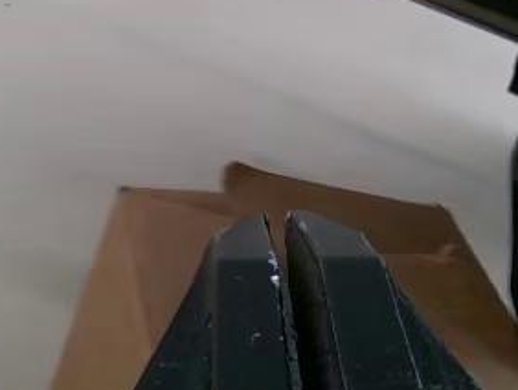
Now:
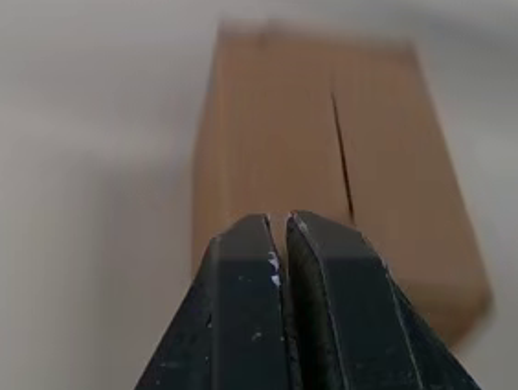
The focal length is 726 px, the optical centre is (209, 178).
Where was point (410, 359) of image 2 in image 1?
on the gripper
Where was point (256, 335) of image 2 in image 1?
on the gripper
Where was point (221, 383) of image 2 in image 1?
on the gripper
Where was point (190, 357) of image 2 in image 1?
on the gripper
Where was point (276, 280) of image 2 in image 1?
on the gripper
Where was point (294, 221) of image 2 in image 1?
on the gripper
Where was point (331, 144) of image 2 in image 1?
out of view
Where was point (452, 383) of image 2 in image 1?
on the gripper
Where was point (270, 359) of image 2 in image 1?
on the gripper
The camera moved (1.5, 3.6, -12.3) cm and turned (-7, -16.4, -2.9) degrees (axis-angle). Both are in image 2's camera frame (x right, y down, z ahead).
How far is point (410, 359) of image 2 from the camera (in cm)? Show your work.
Match in image 1: it moves with the camera, so can't triangulate
Estimated depth ≈ 6.3 cm
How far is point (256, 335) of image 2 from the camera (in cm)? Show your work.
Match in image 1: it moves with the camera, so can't triangulate
Estimated depth ≈ 6.6 cm
